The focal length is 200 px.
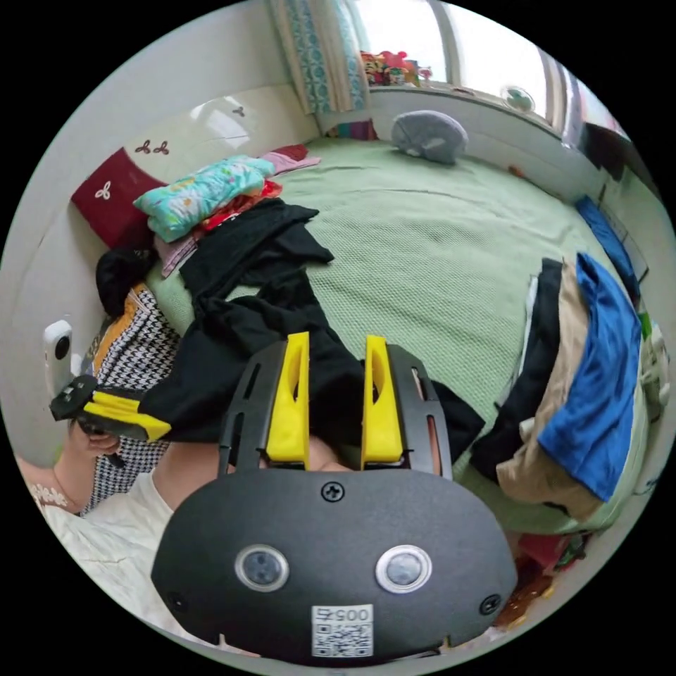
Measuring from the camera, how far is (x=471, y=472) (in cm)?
17.3

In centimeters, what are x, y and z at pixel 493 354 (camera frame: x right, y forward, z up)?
(21.4, 22.6, -1.9)

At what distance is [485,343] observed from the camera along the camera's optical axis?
0.770 ft

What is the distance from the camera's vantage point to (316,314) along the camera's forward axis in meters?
0.294

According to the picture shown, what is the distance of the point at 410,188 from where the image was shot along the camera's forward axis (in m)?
0.456

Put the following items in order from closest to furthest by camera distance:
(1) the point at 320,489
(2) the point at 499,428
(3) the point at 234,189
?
(1) the point at 320,489, (2) the point at 499,428, (3) the point at 234,189

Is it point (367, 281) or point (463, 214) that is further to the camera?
point (463, 214)

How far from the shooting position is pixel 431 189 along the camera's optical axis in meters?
0.453

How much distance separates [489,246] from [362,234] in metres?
0.271

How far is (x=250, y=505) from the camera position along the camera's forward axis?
0.039 meters

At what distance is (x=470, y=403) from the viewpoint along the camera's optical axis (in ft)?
0.681

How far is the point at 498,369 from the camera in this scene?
0.217 metres

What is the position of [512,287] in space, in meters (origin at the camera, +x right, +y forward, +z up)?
(0.303, 0.259, 0.094)

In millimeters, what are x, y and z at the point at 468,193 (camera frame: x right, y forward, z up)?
(412, 444, 471)

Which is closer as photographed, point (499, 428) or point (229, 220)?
point (499, 428)

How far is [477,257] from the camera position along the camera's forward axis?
0.998ft

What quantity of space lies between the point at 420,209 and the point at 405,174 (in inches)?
11.65

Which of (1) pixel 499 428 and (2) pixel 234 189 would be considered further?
(2) pixel 234 189

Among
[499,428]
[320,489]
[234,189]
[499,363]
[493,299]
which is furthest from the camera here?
[234,189]

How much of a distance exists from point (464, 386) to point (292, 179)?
2.894 ft

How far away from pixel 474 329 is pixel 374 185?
519mm

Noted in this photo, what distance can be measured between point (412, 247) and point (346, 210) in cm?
20.3

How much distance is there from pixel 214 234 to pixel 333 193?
0.371 m
